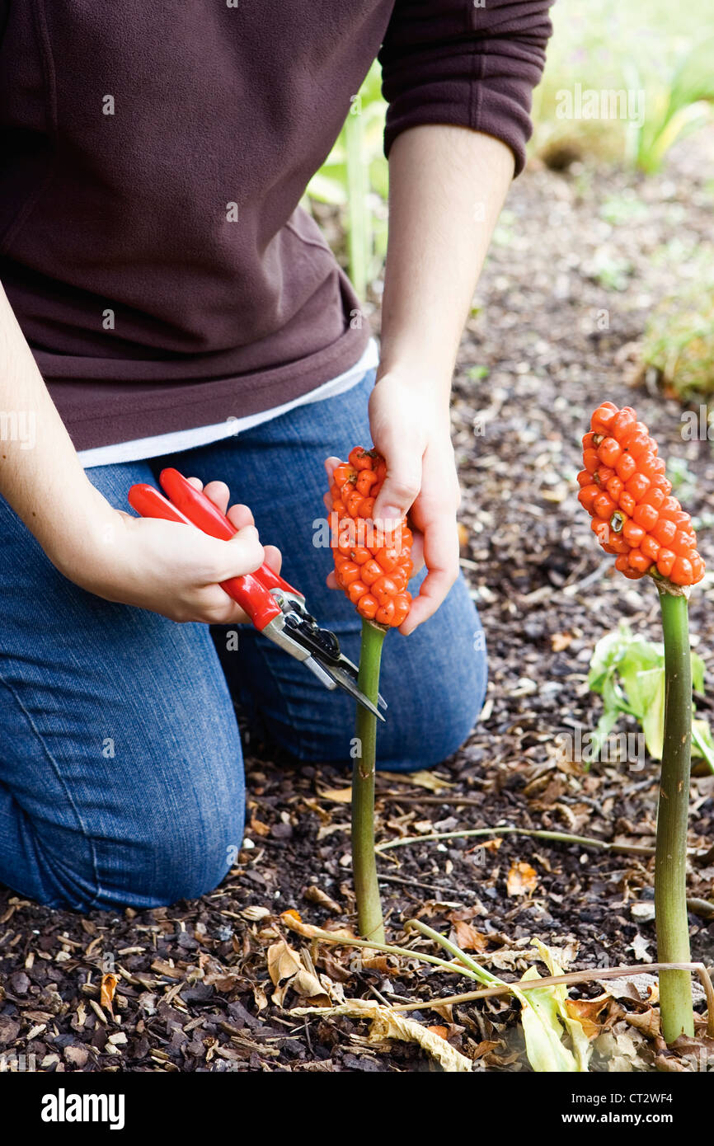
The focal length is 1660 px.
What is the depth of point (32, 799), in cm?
113.5
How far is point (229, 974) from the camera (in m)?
1.079
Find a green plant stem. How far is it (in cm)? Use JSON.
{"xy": [675, 822], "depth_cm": 97.0}
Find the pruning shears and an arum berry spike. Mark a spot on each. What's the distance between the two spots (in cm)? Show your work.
Pruning shears: at (257, 588), depth ≈ 102.3 cm
Arum berry spike: at (674, 567), depth ≈ 92.0 cm
Gap in the image plane ≈ 23.8 cm
Depth gap = 102.3 - 92.0 = 10.3 cm
Total distance = √(gap in the image plane² + depth gap²) = √(23.8² + 10.3²) = 25.9 cm
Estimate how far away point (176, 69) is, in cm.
105.4
